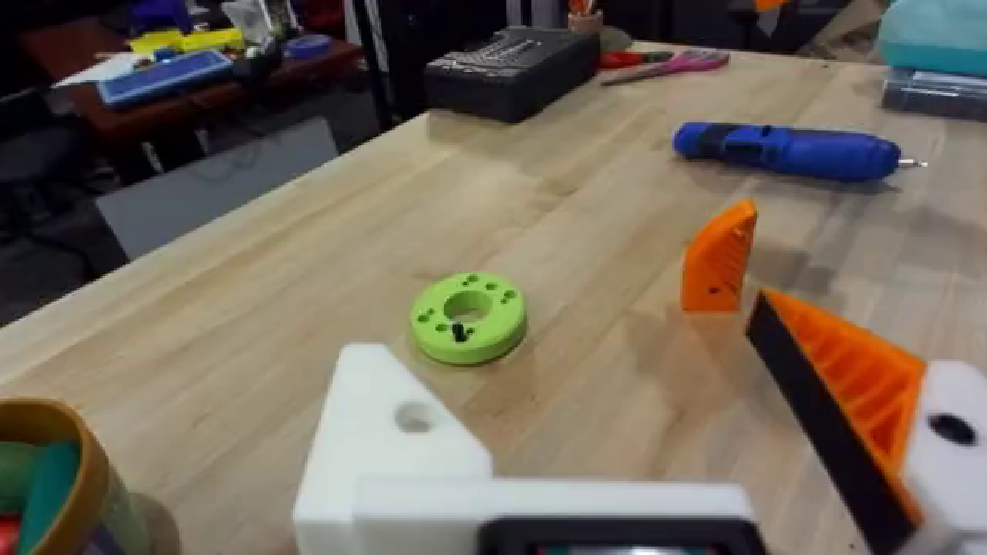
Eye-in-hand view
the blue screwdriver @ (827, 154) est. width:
42 mm
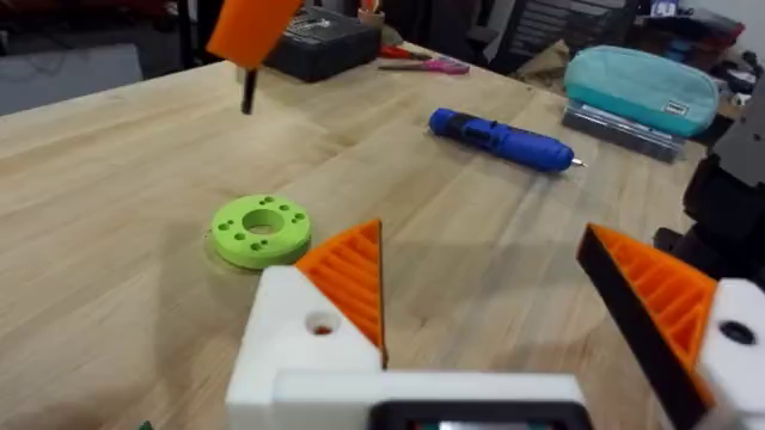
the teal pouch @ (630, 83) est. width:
116 mm
